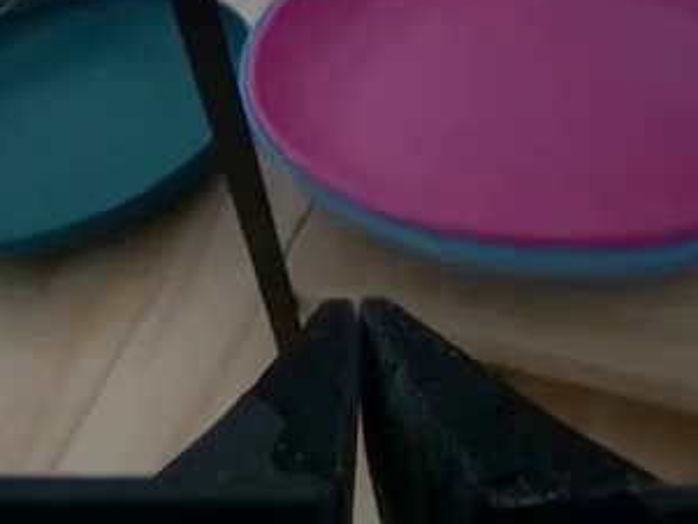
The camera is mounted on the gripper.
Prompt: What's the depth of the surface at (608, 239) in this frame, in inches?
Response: Its depth is about 7.0 in.

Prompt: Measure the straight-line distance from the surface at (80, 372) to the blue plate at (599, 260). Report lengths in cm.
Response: About 17.7 cm, straight-line.

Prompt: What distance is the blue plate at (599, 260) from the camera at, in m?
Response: 0.181 m, roughly.

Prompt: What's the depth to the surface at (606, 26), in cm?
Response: It's roughly 26.6 cm from the lens.

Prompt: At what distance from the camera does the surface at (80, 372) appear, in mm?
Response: That's 261 mm.

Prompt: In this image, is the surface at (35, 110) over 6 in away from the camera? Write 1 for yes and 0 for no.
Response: 1

